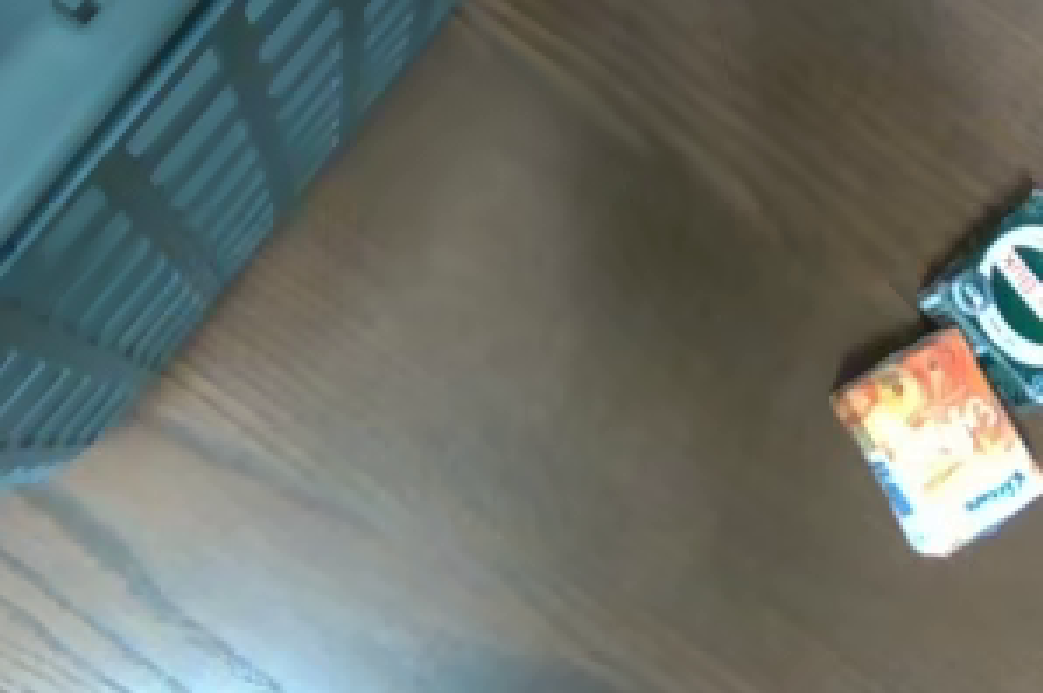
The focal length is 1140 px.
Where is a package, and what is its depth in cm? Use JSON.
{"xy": [925, 414], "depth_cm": 42.9}
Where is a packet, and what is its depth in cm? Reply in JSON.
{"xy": [1034, 295], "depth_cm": 45.0}
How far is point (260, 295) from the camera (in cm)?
42.7
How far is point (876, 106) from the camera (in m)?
0.475
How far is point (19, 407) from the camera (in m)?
0.291
